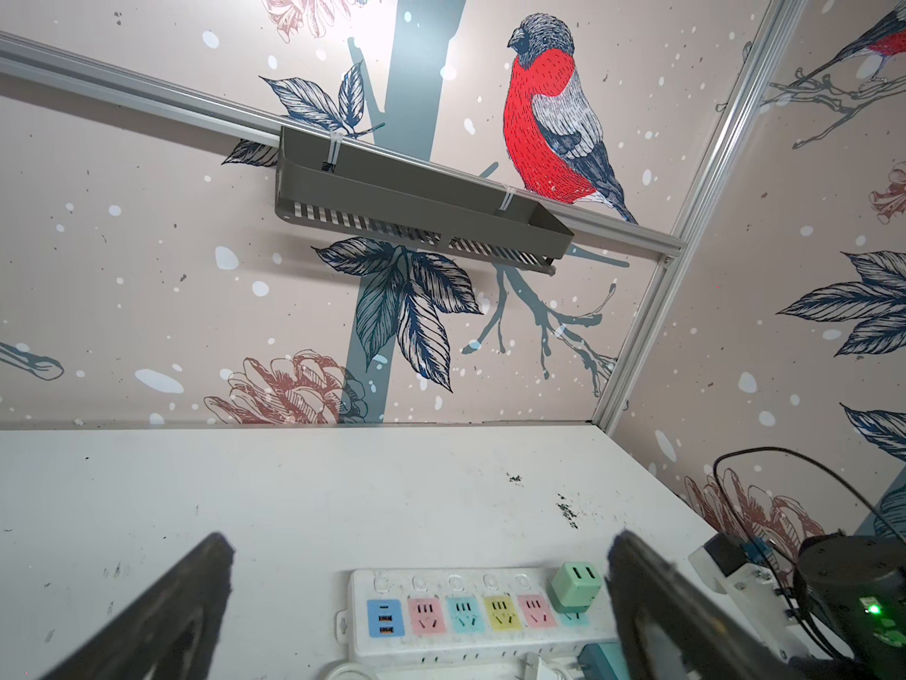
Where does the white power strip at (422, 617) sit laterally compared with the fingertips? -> right by 7mm
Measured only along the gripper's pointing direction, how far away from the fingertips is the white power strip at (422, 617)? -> 158mm
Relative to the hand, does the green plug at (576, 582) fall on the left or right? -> right
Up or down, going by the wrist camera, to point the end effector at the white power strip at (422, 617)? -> down
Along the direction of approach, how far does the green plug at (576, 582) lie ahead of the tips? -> 186mm
